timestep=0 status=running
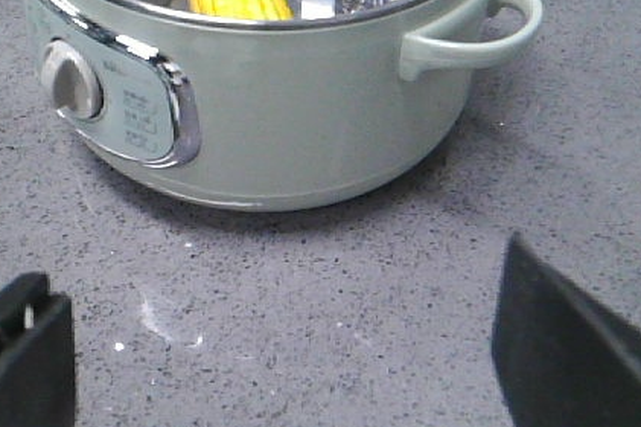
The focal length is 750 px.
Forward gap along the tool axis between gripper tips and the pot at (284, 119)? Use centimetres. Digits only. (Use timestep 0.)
21.1

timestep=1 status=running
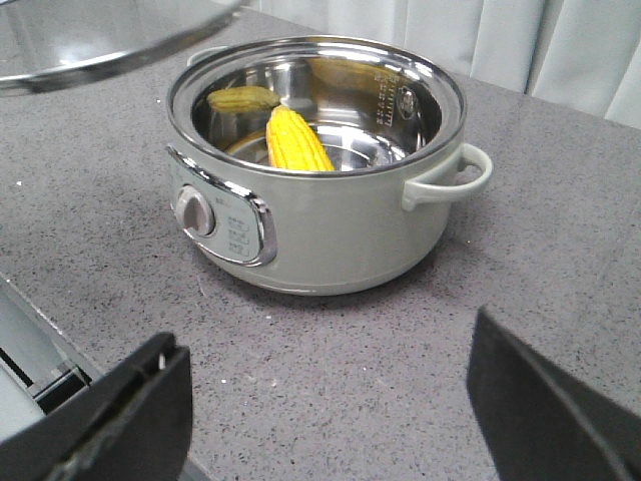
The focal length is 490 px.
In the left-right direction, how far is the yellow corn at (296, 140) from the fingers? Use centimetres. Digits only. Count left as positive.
+2.3

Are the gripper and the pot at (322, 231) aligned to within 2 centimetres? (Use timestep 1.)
No

